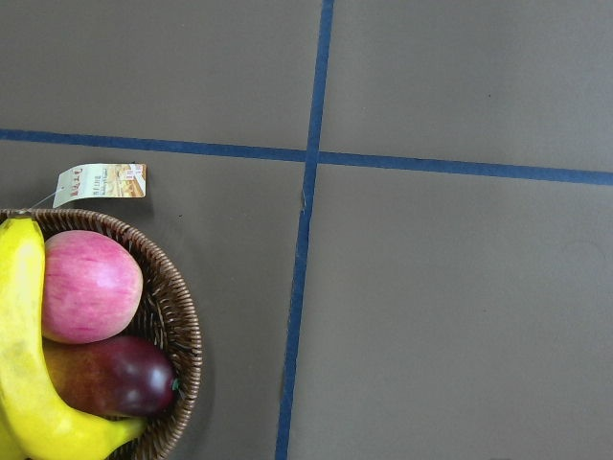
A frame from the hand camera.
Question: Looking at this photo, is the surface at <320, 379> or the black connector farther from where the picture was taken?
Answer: No black connector in this image.

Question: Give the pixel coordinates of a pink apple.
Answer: <85, 287>

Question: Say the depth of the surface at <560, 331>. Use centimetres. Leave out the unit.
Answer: 34.9

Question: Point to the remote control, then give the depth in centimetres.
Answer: Remote control not visible.

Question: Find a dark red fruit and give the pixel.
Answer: <121, 374>

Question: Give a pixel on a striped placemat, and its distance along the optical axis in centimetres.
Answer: Not in this picture.

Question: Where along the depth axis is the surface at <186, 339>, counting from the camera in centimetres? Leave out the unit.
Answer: 35.2

